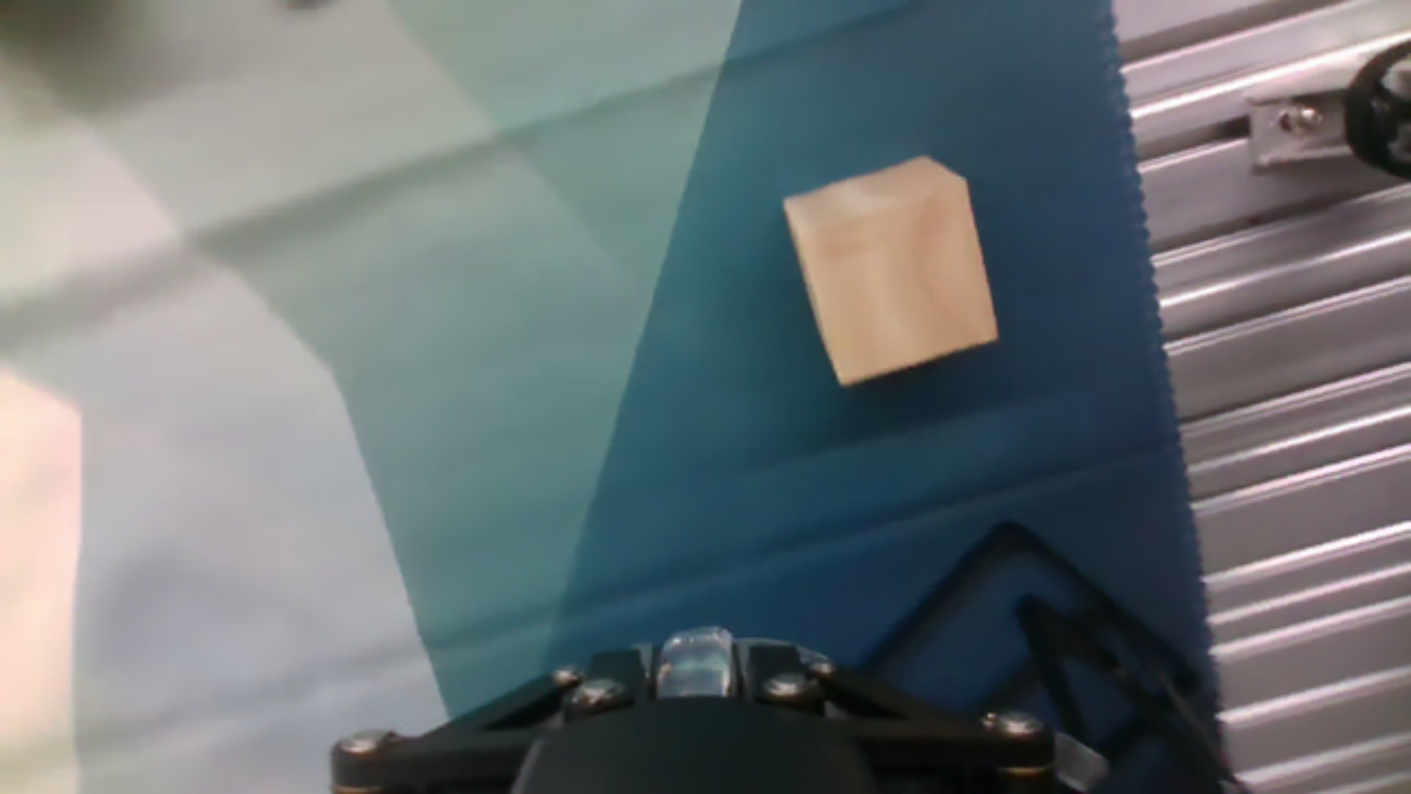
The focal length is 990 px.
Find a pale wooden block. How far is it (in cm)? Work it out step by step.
Pixel: (885, 223)
Edges: (810, 292), (978, 243)
Size in pixels = sqrt((978 - 810)^2 + (292 - 243)^2) = 175 px
Real size ≈ 5.9 cm
Depth = focal length * real size / size in pixels = 990 * 5.9 / 175 = 33.4 cm
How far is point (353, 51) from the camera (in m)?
0.374
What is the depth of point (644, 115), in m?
0.384
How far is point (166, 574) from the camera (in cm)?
44.6
